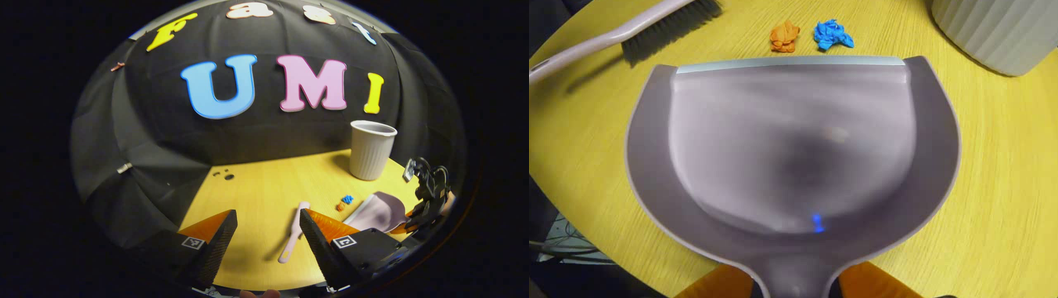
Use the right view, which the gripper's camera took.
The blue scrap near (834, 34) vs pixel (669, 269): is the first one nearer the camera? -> no
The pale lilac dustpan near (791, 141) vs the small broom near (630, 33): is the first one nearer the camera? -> yes
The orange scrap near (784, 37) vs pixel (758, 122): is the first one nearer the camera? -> no
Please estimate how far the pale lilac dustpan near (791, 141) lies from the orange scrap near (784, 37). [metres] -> 0.143 m
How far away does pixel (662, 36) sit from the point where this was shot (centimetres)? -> 25.6 cm
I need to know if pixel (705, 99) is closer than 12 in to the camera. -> yes
